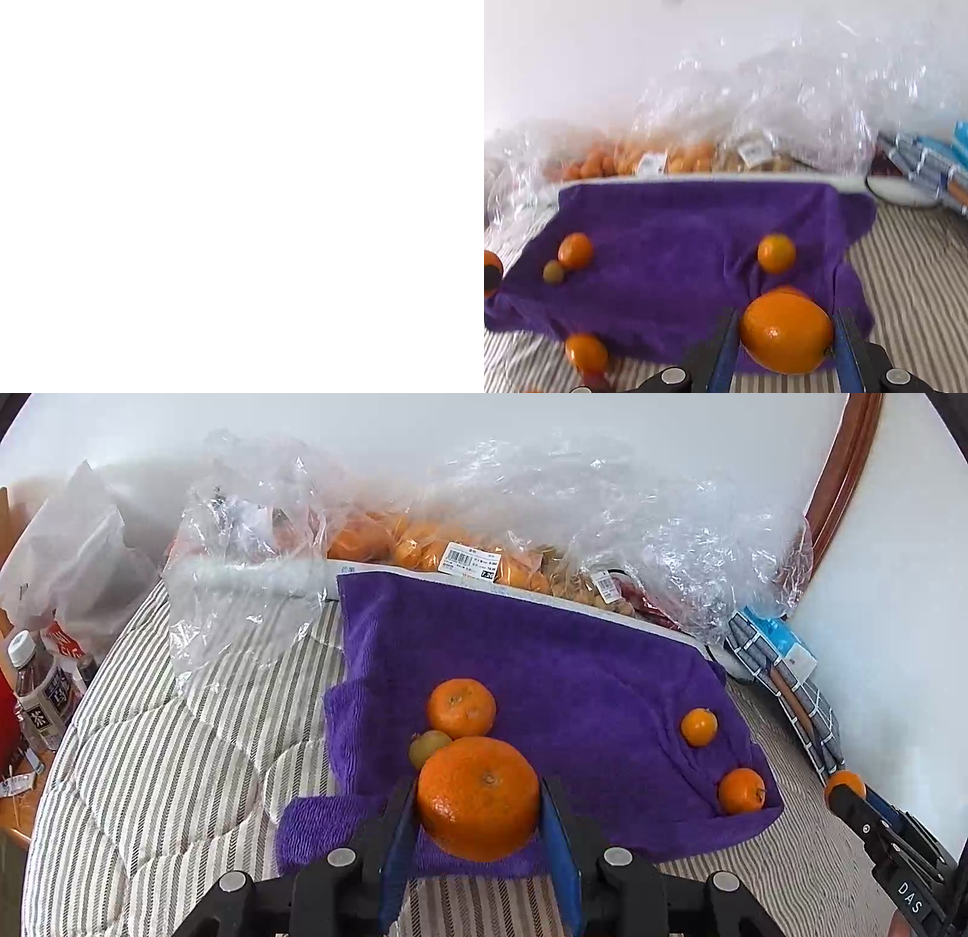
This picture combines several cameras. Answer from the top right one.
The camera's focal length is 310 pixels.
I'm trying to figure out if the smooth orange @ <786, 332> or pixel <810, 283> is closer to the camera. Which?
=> The smooth orange @ <786, 332>.
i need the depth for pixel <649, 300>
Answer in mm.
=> Approximately 260 mm.
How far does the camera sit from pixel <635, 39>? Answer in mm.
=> Approximately 470 mm.
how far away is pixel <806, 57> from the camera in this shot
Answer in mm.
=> Approximately 390 mm.
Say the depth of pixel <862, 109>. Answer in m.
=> Approximately 0.318 m.
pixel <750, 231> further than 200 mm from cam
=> Yes.
